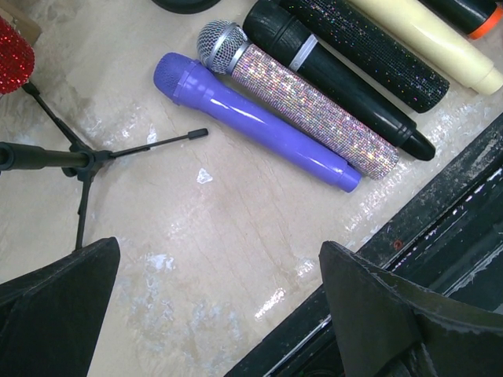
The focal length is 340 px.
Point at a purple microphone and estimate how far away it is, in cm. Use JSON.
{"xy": [185, 82], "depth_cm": 32.6}
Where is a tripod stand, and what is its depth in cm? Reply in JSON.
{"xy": [7, 156], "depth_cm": 22.7}
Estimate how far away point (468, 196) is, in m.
0.366
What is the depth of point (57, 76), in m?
0.375
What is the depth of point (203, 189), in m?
0.379
